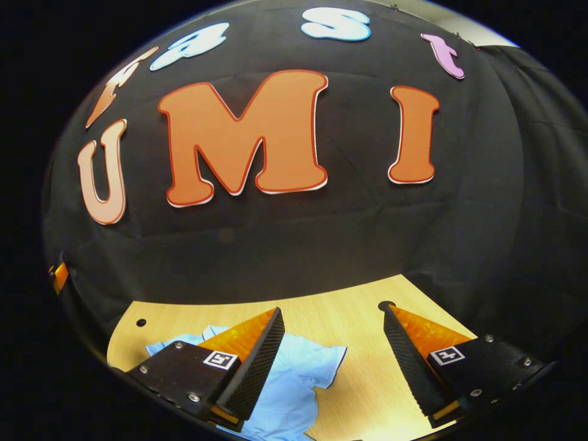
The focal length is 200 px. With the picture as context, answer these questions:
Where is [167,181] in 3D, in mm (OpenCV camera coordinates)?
(-302, -102, 382)

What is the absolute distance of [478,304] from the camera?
0.41 m

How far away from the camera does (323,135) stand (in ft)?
1.25

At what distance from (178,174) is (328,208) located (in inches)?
14.45

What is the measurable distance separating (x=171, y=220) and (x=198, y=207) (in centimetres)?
9.1

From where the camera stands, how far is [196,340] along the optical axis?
411 millimetres

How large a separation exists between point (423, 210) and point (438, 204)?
0.06 meters

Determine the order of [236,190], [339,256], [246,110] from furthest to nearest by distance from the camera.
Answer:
[339,256] > [236,190] > [246,110]

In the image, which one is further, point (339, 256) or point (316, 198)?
point (339, 256)

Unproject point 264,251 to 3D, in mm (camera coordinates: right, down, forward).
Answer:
(-76, 89, 494)

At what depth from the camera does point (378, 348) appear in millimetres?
321

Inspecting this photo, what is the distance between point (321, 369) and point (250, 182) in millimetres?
481

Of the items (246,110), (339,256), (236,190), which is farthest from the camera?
(339,256)

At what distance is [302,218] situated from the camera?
46.2cm

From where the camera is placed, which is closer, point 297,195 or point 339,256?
point 297,195

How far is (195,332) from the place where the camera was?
1.485ft

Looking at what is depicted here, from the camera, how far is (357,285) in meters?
0.59

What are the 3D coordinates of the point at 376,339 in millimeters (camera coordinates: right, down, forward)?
(180, 319, 351)

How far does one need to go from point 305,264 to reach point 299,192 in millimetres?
230

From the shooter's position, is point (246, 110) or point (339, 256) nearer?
point (246, 110)

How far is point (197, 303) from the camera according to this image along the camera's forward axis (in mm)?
582

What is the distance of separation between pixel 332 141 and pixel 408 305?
0.53m

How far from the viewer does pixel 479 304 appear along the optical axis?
0.40 m
